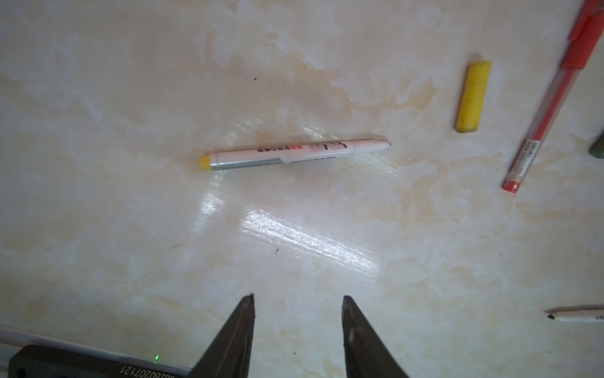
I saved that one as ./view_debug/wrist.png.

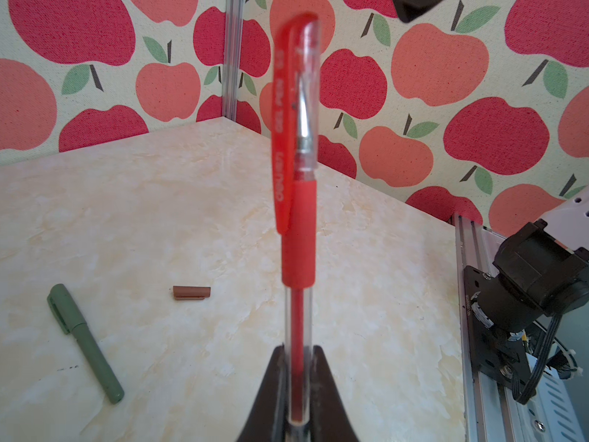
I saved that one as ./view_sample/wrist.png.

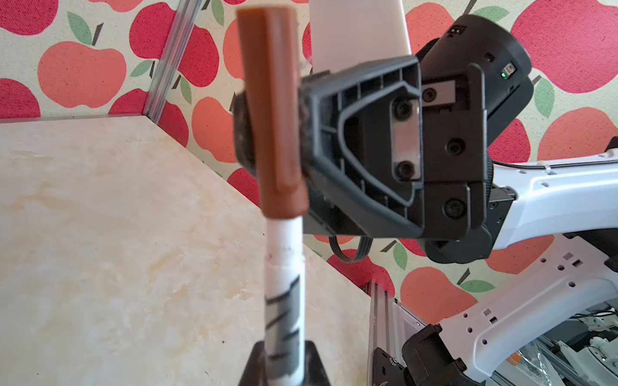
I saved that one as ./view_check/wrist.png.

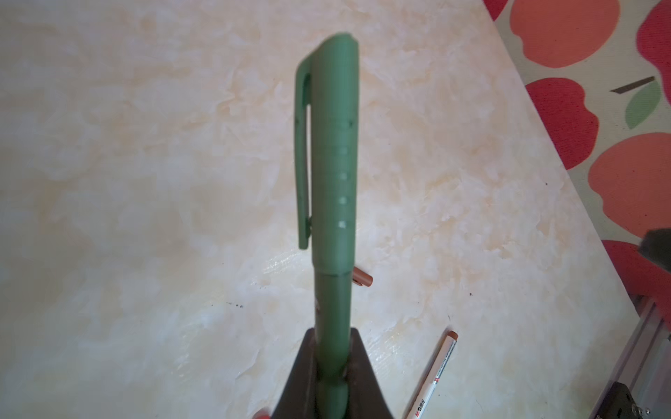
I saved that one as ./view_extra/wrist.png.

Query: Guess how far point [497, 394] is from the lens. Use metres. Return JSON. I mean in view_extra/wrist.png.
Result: {"answer_m": 0.280}
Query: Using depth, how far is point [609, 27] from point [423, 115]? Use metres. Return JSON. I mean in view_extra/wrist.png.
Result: {"answer_m": 0.370}
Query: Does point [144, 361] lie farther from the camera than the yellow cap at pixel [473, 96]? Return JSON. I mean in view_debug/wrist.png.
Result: {"answer": true}
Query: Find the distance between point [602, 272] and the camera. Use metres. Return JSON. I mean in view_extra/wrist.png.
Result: {"answer_m": 0.413}
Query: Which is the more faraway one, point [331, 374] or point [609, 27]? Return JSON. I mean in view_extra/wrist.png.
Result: {"answer": "point [609, 27]"}
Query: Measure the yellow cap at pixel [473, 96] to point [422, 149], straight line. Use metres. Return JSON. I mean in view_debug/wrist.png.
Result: {"answer_m": 0.042}
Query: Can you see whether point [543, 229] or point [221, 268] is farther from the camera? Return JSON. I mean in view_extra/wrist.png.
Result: {"answer": "point [543, 229]"}
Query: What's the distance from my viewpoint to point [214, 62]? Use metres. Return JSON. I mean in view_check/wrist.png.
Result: {"answer_m": 0.710}
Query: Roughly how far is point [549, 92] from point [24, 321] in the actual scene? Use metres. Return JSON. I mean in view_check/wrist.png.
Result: {"answer_m": 0.841}
